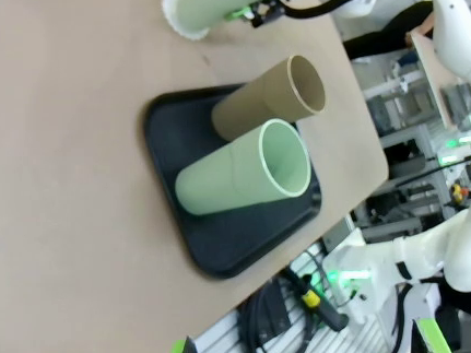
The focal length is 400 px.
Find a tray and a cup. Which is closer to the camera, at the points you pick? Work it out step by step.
Tray: pixel (225, 242), depth ≈ 54.8 cm
Cup: pixel (289, 94), depth ≈ 49.8 cm
Depths: 49.8 < 54.8
Closer to the camera: cup
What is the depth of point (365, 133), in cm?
102.1
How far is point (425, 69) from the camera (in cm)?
199.3
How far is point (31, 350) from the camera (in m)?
0.305
